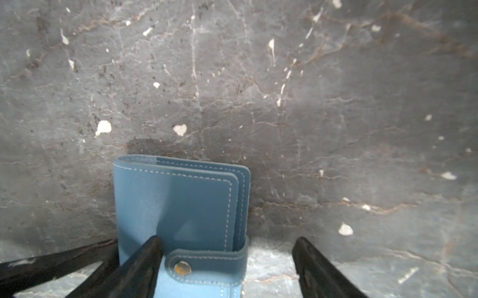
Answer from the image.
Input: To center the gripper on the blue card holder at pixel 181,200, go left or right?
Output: Left.
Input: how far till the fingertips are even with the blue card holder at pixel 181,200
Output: Roughly 5 millimetres.
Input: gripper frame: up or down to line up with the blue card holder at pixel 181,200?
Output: Up.
